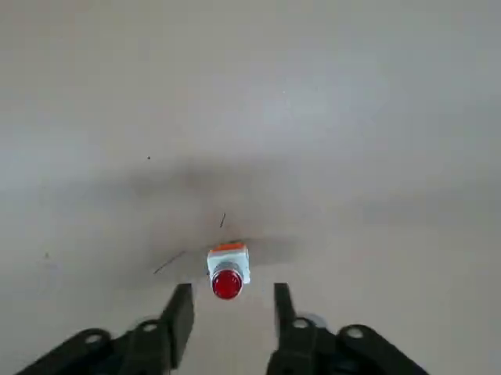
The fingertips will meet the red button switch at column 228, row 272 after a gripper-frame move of 12 millimetres left, 28 millimetres down and 98 millimetres forward.
